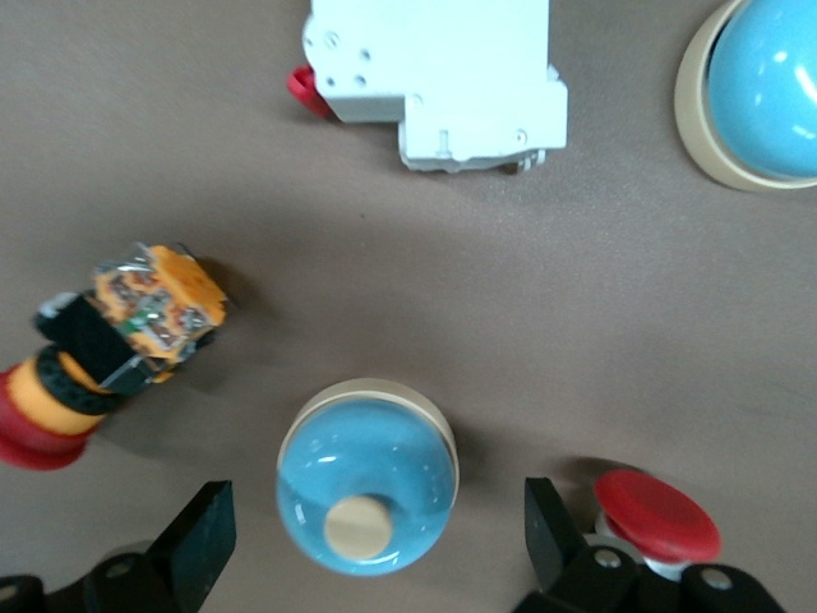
(1) Camera frame question: should the TCP go up or down to point at the blue bell at <368, 475>?
Solution: Up from the camera's view.
(2) How far must the arm move sideways so the gripper is aligned with the blue bell at <368, 475>? No need to be exact.
Solution: Looks like 2 millimeters left.
